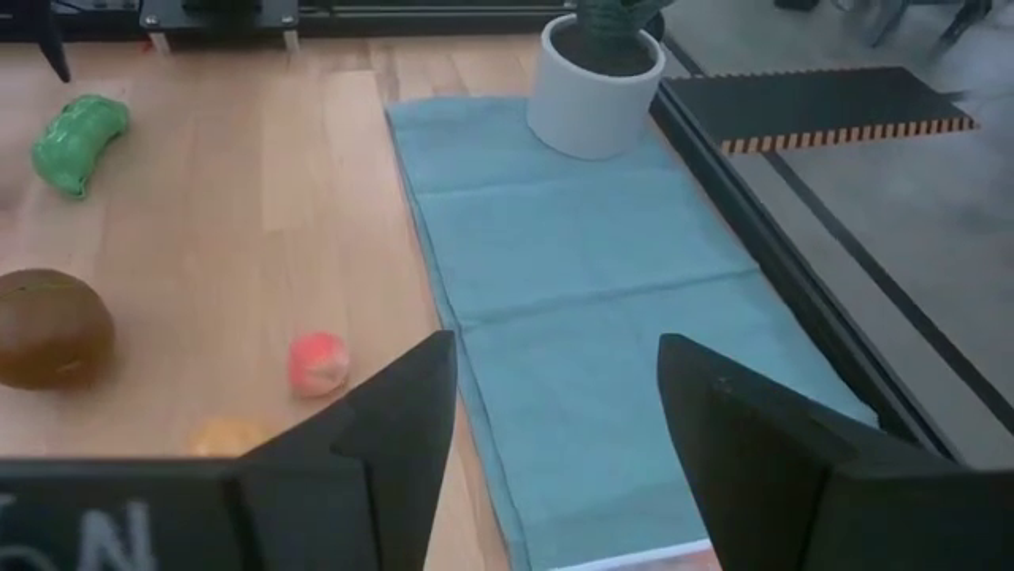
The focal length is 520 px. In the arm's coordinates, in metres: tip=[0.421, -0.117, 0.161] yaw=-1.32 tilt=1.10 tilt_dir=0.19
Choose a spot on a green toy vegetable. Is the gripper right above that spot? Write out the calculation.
Green toy vegetable: pixel (92, 119)
Spot straight below the gripper: (483, 570)
Offset right in the picture ≈ -0.281 m
Offset up in the picture ≈ 0.257 m
Picture right, in the arm's axes = (cos(yaw), sin(yaw)) = (cos(-1.32), sin(-1.32)) = (0.248, -0.969)
Picture up, in the arm's axes = (-sin(yaw), cos(yaw)) = (0.969, 0.248)
Move = offset right × picture right + offset up × picture up = -0.281 × (0.248, -0.969) + 0.257 × (0.969, 0.248) = (0.179, 0.336) m
New position = tip + move = (0.421, -0.117) + (0.179, 0.336) = (0.600, 0.219) m
Length of the move = √(0.179² + 0.336²) = 0.381 m
Lined up (within 0.02 m)? 0.381 ≥ 0.02, so no
